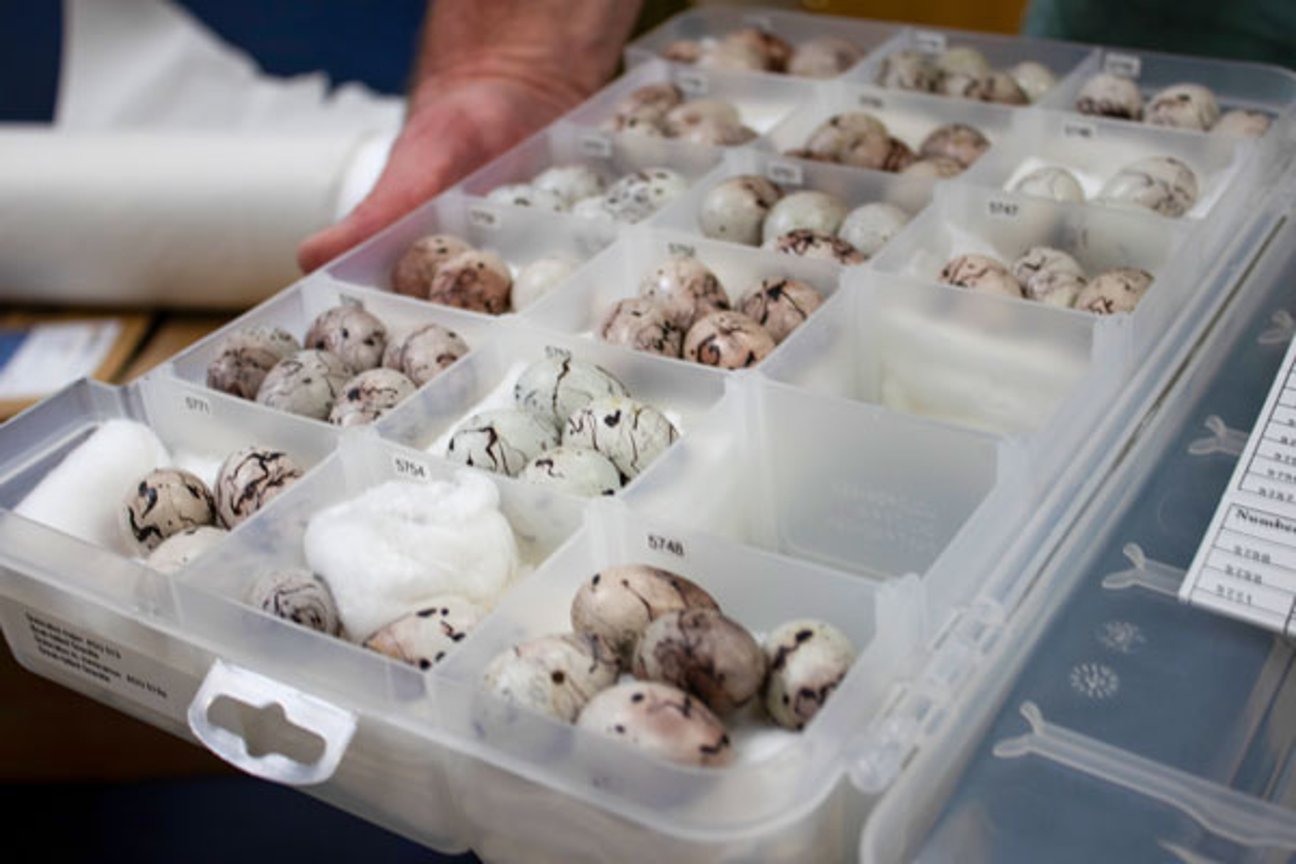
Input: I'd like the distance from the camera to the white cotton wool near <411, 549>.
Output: 11.9 in
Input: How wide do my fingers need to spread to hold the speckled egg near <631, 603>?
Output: 0.6 in
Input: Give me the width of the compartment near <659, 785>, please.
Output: 2.4 in
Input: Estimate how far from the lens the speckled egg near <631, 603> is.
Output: 11.4 in
